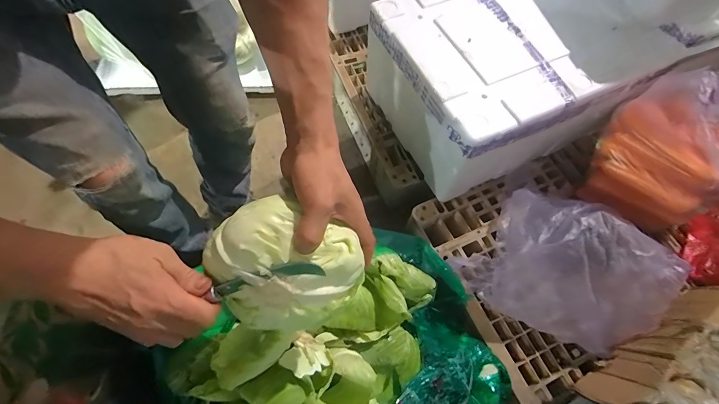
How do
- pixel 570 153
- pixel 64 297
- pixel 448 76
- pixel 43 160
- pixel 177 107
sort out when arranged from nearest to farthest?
1. pixel 64 297
2. pixel 43 160
3. pixel 177 107
4. pixel 448 76
5. pixel 570 153

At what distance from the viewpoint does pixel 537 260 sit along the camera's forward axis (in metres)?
0.660

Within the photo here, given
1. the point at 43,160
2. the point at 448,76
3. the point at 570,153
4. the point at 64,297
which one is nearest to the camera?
the point at 64,297

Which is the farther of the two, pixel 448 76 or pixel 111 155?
pixel 448 76

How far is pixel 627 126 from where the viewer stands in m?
0.685

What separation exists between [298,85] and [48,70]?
32.4 centimetres

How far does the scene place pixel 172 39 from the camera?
46.9 cm

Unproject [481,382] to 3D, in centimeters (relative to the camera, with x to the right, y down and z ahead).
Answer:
(23.7, 35.0, 65.2)

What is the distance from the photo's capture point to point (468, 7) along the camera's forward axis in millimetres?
758

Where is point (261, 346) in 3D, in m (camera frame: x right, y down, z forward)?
(-0.138, 0.202, 0.470)

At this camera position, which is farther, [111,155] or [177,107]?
[177,107]

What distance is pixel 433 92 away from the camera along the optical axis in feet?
2.152

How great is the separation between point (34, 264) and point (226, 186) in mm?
517

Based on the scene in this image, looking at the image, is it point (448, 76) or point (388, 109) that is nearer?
point (448, 76)

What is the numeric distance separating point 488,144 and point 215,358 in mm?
570

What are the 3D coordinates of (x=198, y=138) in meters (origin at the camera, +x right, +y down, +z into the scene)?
(-0.300, -0.118, 0.625)

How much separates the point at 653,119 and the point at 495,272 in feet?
1.402

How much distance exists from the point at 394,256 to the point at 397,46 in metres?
0.440

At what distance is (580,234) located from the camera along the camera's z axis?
2.049 ft

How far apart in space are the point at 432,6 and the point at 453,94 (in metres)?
0.258

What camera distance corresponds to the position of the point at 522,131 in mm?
625

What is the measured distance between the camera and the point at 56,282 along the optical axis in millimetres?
281

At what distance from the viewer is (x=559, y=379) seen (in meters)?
0.677
